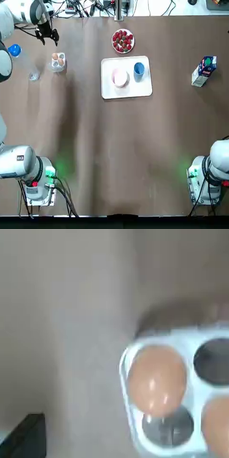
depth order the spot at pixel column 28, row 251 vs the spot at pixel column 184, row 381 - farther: spot at pixel column 28, row 251
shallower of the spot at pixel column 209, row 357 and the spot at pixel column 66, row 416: spot at pixel column 209, row 357
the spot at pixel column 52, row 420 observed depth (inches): 12.5
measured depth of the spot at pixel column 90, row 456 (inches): 12.6
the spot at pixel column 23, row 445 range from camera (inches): 5.1
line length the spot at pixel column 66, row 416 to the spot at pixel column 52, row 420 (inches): 0.6
